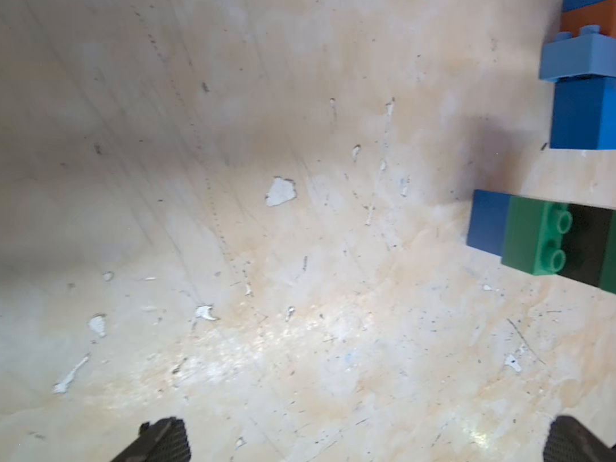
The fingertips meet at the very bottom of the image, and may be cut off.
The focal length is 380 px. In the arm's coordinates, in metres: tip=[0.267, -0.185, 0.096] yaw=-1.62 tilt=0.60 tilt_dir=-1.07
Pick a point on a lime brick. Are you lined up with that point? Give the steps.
Lime brick: at (537, 223)
Going straight down, the gripper lands at: (264, 319)
Gap right in the picture ≈ 0.106 m
Gap up in the picture ≈ 0.037 m
Picture right, in the arm's axes = (cos(yaw), sin(yaw)) = (cos(-1.62), sin(-1.62)) = (-0.049, -0.999)
Picture up, in the arm's axes = (-sin(yaw), cos(yaw)) = (0.999, -0.049)
Move = gap right · picture right + gap up · picture up = 0.106 · (-0.049, -0.999) + 0.037 · (0.999, -0.049) = (0.032, -0.108) m
Target = tip + move = (0.267, -0.185) + (0.032, -0.108) = (0.299, -0.293) m
Distance to move = √(0.032² + (-0.108)²) = 0.113 m
Lined up (within 0.02 m)? 0.113 ≥ 0.02, so no
